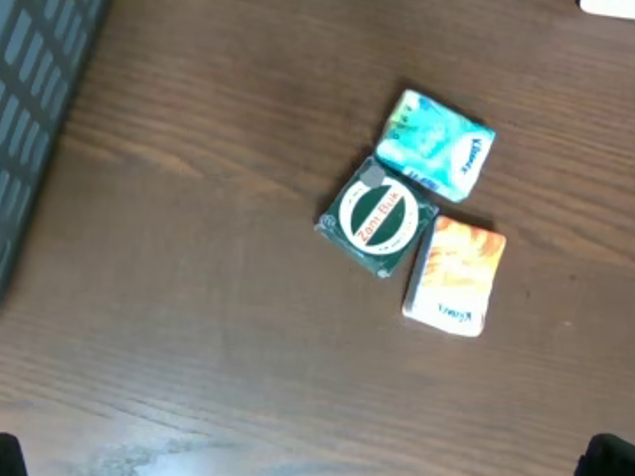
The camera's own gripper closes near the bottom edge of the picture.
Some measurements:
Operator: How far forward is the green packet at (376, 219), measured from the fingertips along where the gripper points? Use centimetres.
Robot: 30.3
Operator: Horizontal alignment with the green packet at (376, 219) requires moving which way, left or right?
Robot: right
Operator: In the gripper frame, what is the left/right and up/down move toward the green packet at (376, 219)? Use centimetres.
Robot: right by 5.5, down by 7.4
